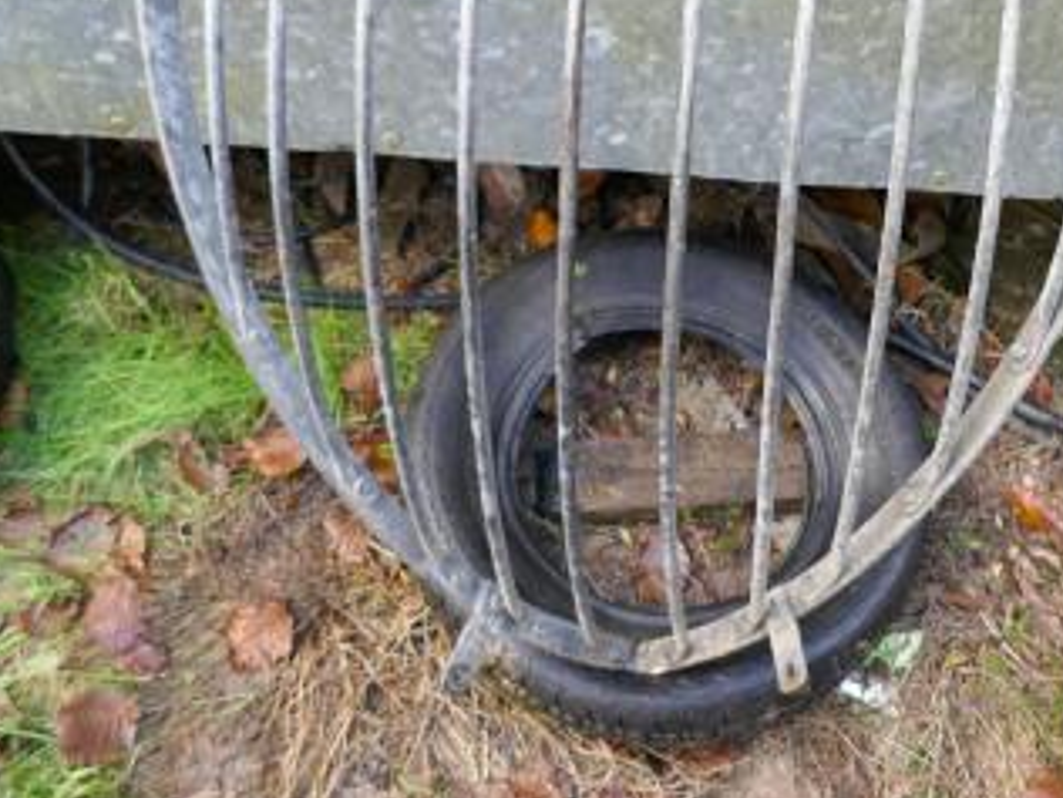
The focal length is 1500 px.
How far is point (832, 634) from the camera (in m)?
1.717
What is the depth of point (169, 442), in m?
1.966
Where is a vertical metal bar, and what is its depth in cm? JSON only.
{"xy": [677, 254], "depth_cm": 138.2}
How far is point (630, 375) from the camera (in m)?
2.027
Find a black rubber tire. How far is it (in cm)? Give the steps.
Position in the image: (724, 324)
Endpoints: (523, 264), (825, 688)
Size in the image = sqrt((825 - 523)^2 + (688 - 264)^2) = 521 px
True size ≈ 63.6 cm
Distance = focal length * true size / size in the image = 1500 * 63.6 / 521 = 183.1 cm
